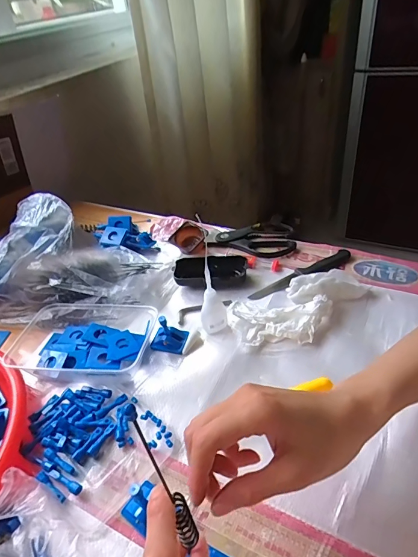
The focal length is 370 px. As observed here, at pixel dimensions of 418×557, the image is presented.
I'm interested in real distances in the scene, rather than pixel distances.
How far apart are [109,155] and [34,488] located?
1119mm

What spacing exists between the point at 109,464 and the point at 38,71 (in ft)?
3.871

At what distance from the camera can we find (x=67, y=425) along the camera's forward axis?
388 millimetres

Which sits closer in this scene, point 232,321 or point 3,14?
point 232,321

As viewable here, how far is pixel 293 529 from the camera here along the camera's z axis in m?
0.308

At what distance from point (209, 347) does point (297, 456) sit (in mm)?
231

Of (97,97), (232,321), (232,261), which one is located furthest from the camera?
(97,97)

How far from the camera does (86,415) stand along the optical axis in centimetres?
40.1

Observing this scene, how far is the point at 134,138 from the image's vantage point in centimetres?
118.2

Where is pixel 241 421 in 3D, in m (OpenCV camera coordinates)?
(0.021, 0.093, 0.241)

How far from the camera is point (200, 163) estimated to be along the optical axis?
1308mm

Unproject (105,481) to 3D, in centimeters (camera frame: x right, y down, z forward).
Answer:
(-9.8, 19.4, 35.5)

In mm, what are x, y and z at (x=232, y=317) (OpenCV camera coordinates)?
(32, 52, 499)

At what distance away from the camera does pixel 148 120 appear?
1.111 metres

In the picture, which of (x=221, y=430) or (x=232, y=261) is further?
(x=232, y=261)

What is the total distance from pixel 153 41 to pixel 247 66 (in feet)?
1.680

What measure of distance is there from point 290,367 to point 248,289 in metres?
0.148

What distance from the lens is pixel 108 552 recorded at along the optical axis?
12.27 inches

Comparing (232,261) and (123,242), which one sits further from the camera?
(123,242)

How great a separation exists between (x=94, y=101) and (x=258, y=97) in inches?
30.80

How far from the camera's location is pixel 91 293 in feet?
1.696

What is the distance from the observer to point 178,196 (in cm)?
133.7

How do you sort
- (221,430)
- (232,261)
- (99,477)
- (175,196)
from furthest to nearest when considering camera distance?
(175,196) > (232,261) > (99,477) > (221,430)
